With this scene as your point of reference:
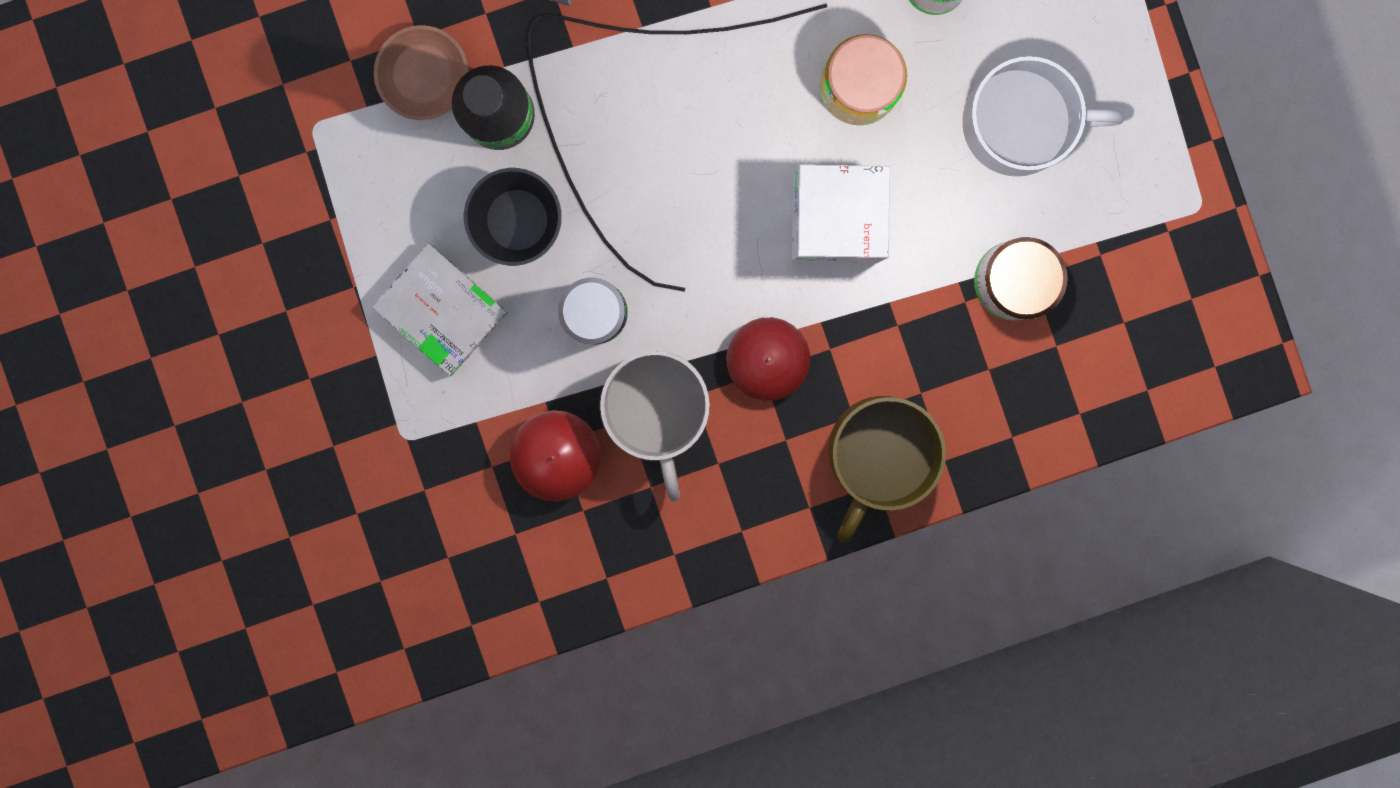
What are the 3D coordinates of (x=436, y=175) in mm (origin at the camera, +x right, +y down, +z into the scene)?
(-219, -182, 3019)

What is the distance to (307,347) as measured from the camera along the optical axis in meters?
3.021

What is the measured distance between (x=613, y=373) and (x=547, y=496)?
5.13 inches

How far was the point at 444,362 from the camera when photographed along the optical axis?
2992 millimetres

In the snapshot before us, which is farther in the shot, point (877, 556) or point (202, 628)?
point (877, 556)

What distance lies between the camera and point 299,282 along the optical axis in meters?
3.020

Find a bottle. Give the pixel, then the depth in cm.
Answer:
[493, 107], 278.8 cm

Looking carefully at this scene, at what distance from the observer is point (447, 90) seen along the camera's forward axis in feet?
9.886

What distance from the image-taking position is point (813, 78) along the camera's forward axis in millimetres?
3018

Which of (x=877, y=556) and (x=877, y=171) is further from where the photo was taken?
(x=877, y=556)

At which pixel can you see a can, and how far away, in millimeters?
[1020,279], 2899 millimeters

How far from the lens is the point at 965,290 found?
3.021m

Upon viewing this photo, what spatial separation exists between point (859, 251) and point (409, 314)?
15.81 inches

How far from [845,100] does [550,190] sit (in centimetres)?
25.4

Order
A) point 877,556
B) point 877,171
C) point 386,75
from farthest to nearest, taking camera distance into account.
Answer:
point 877,556 → point 386,75 → point 877,171

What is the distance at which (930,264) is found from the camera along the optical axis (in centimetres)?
302.0

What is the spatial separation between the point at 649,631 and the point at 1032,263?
0.937 metres

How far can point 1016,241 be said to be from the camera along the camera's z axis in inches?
114.16

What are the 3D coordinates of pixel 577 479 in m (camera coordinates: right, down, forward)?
(-0.100, 0.070, 2.963)
